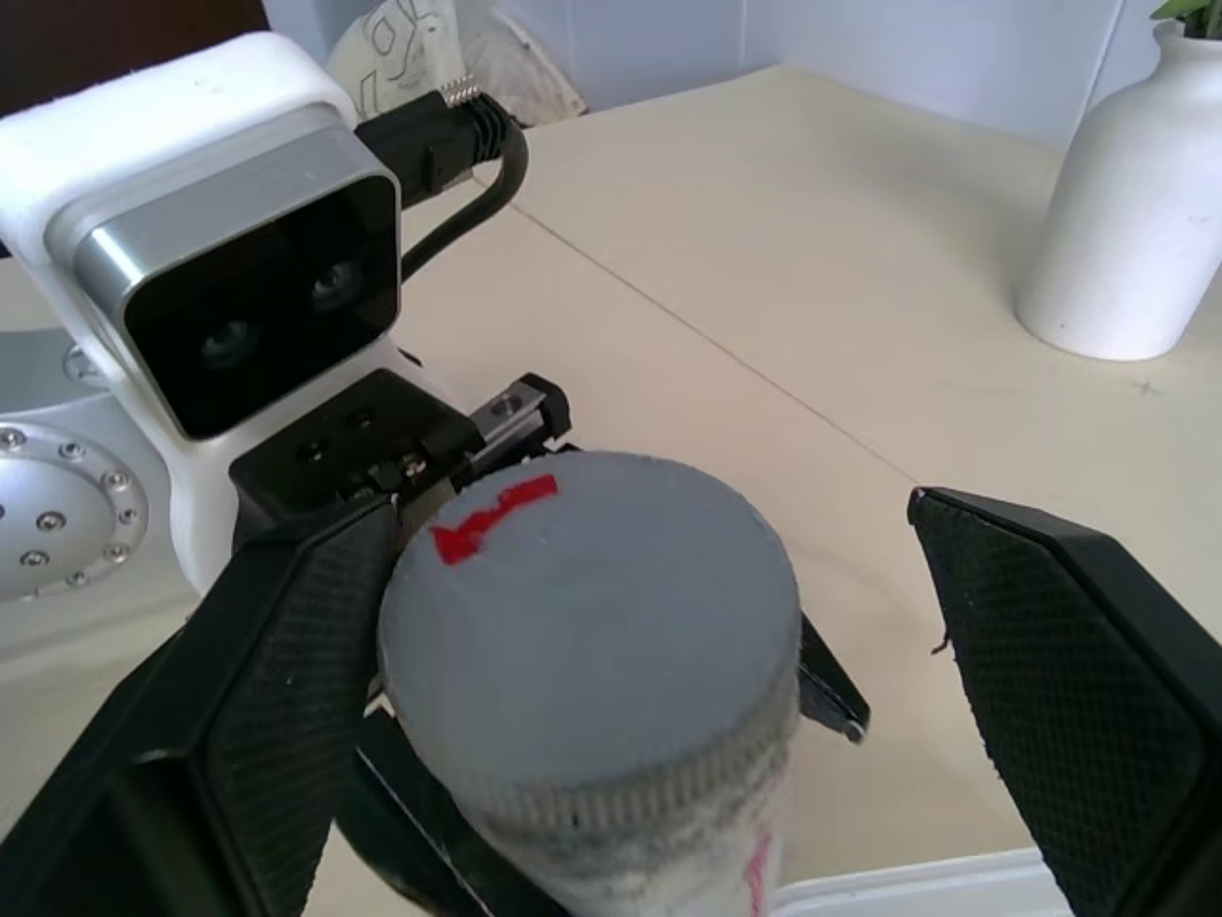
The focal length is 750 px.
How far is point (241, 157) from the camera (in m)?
0.103
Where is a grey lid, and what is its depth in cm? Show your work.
Location: (587, 669)
Edges: (380, 638), (799, 638)
Span in the image = 799 - 380 = 419 px
Physical span ≈ 4.6 cm
Depth = focal length * physical span / span in the image = 750 * 4.6 / 419 = 8.2 cm
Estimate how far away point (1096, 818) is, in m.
0.065
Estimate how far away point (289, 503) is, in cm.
12.5
